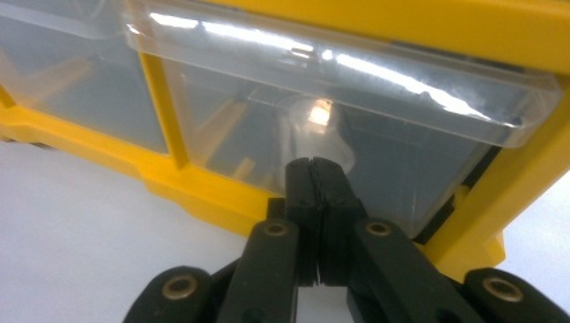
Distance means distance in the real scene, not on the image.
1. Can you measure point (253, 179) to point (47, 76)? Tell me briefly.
~11.6 centimeters
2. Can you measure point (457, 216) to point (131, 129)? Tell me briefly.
~15.0 centimeters
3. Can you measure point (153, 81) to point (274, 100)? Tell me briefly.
~5.4 centimeters
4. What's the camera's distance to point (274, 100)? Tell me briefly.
Close to 8.5 centimeters.
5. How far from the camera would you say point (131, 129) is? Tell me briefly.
Its depth is about 14.8 centimeters.
